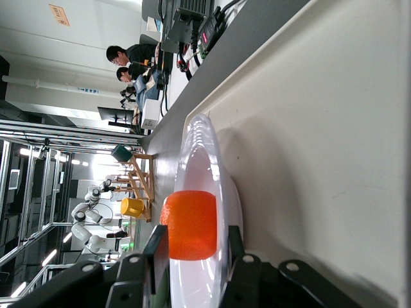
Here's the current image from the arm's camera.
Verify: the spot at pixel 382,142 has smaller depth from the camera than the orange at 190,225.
Yep.

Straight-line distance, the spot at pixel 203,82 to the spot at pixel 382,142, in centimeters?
32.7 centimeters.

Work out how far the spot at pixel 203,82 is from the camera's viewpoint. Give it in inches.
15.7 inches.

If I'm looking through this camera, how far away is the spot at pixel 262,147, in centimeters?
19.7 centimeters.

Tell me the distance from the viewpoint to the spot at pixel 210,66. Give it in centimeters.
37.5 centimeters.

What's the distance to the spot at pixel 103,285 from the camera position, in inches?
4.2 inches.

